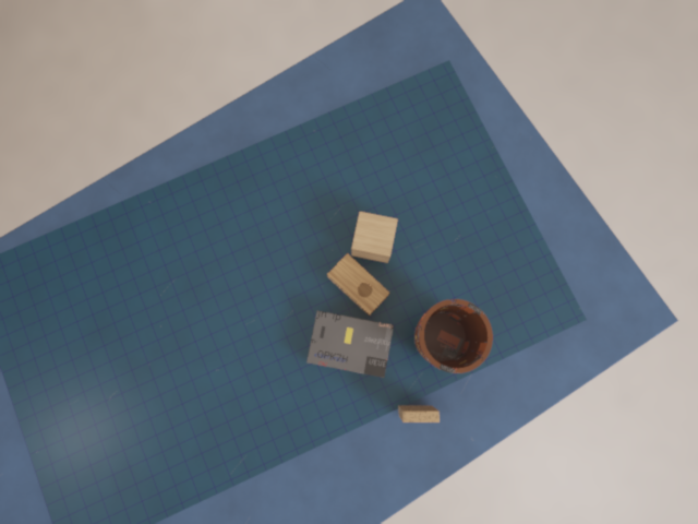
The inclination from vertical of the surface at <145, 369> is 90 degrees.
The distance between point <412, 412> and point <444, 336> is 4 inches.
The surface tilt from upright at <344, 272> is 90 degrees.
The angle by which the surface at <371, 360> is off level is 0 degrees.
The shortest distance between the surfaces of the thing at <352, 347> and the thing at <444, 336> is 1 inch.
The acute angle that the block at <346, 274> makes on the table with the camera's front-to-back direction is 43 degrees.
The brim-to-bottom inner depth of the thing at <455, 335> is 3 inches.
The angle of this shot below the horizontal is 81 degrees.
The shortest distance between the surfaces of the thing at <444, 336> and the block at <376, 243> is 3 inches.
